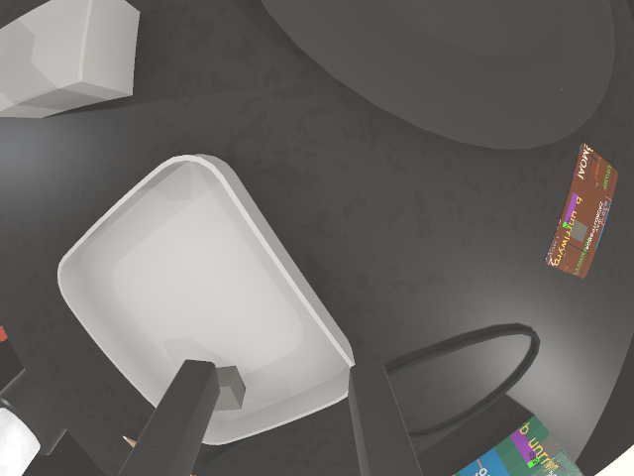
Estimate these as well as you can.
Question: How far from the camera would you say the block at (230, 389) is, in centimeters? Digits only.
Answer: 15

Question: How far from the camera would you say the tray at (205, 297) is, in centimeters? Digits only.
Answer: 16

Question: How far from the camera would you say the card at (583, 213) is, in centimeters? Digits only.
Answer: 16

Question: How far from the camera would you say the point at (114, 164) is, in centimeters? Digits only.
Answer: 14

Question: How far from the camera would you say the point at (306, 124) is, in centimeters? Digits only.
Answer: 14

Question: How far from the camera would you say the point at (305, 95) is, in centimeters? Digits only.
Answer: 14

